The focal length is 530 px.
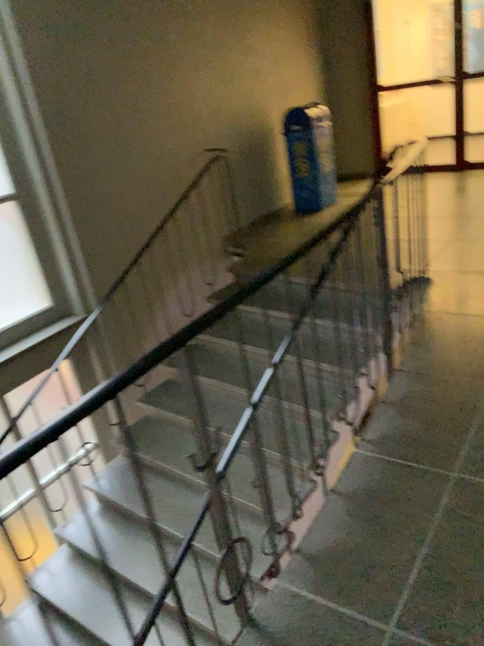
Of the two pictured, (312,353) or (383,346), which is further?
(312,353)

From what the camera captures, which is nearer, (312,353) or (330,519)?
(330,519)

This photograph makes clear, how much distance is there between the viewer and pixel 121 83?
4.15m

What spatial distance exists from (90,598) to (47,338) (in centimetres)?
179

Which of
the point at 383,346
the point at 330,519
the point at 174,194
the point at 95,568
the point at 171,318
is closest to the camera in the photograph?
the point at 330,519

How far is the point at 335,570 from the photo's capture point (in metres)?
1.64

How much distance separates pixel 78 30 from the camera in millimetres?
3785

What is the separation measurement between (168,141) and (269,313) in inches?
73.6

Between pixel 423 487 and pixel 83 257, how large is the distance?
9.92 feet

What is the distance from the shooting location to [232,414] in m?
3.45

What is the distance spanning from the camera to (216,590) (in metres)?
2.90

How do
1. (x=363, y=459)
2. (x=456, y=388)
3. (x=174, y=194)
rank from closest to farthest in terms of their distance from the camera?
(x=363, y=459)
(x=456, y=388)
(x=174, y=194)

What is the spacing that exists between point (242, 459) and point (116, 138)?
2.69 m

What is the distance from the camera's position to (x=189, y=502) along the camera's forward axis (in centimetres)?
336

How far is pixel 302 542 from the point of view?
1.77 m

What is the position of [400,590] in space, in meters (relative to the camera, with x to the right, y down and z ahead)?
(0.46, 0.79, 1.54)

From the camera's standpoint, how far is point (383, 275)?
2.81 metres

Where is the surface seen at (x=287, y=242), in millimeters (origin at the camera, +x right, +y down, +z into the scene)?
(424, -670, 4859)

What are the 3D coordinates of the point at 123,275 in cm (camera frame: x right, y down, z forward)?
(-96, -33, 436)

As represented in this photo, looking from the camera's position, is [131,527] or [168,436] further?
[168,436]

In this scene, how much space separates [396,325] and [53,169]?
2.56 meters

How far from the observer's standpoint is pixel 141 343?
4305 mm

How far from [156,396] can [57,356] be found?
79cm
